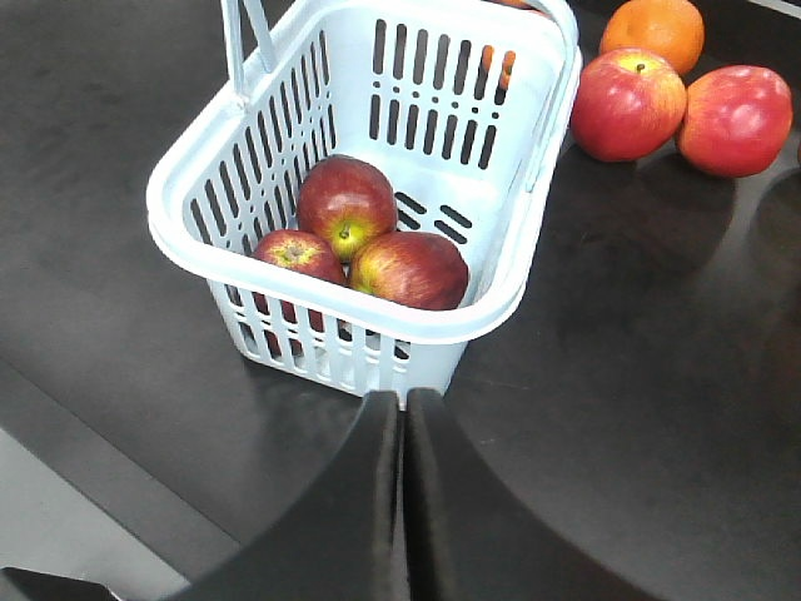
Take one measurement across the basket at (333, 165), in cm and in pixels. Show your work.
Physical span ≈ 18.9 cm
Opposite edges: (187, 127), (541, 219)
Span in the image = √((541 - 187)² + (219 - 127)²) = 366 px
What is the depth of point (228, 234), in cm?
36.4
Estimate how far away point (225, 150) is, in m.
0.342
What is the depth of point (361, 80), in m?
0.475
